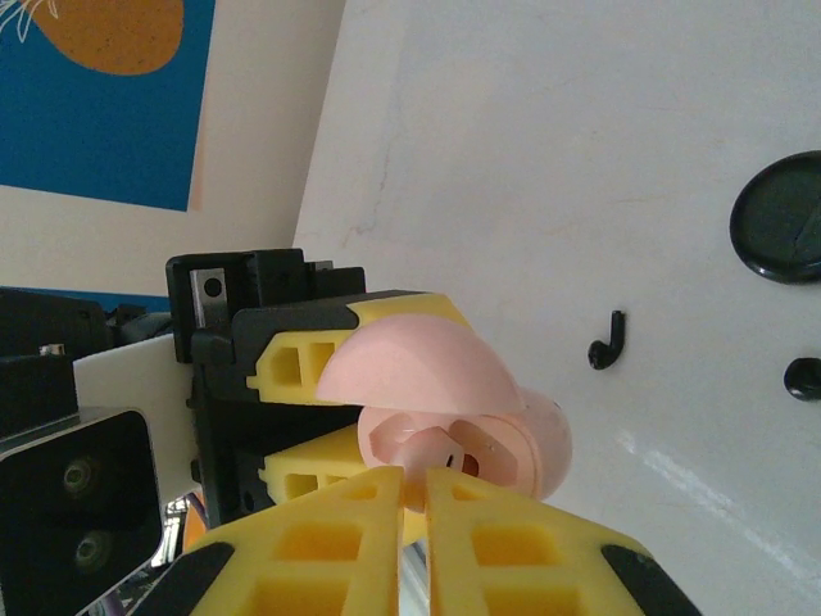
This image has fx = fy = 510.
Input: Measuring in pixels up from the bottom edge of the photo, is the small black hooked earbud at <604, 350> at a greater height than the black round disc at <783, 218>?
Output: No
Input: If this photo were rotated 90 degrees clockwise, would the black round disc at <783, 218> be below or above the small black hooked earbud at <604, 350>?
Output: Below
